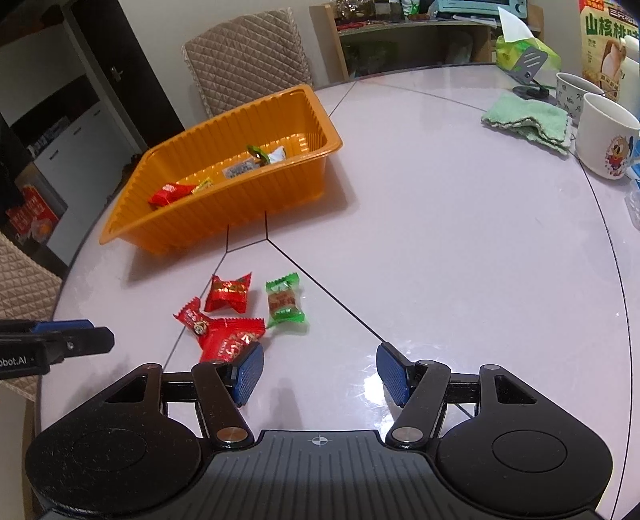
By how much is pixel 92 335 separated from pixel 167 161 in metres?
0.335

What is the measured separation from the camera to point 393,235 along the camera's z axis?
25.4 cm

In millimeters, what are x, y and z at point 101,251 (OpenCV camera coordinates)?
(-352, -41, 386)

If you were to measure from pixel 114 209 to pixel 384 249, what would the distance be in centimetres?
31.7

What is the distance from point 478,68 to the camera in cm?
46.5

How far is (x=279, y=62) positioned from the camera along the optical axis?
2.950ft

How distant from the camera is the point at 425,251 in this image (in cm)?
23.6

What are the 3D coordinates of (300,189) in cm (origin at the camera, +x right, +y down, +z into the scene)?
(-1.9, -8.7, 28.7)

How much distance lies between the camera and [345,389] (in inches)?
7.47

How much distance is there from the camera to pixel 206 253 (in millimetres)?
304

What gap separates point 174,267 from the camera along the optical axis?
307mm

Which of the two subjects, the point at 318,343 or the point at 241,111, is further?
the point at 241,111

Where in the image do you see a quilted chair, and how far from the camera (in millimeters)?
[248,56], 866 millimeters

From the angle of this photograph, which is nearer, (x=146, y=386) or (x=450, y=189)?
(x=146, y=386)

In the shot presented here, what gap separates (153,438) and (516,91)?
630mm

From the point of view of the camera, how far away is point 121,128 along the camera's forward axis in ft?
7.491

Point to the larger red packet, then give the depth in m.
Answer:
(232, 340), 0.198 m

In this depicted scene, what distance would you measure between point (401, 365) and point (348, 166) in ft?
0.919

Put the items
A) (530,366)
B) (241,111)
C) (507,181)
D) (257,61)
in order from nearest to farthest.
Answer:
1. (530,366)
2. (507,181)
3. (241,111)
4. (257,61)

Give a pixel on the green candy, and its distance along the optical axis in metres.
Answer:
[285,304], 0.221 metres
